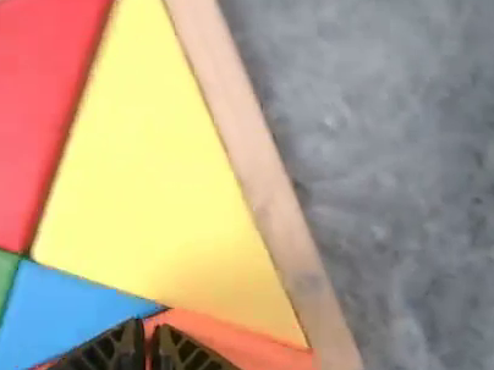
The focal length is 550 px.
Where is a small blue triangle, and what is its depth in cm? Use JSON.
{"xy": [59, 310], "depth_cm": 12.6}
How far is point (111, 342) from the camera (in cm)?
11.9
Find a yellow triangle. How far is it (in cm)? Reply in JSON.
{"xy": [148, 219], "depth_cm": 12.2}
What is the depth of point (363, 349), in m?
0.142
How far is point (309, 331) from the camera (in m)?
0.132
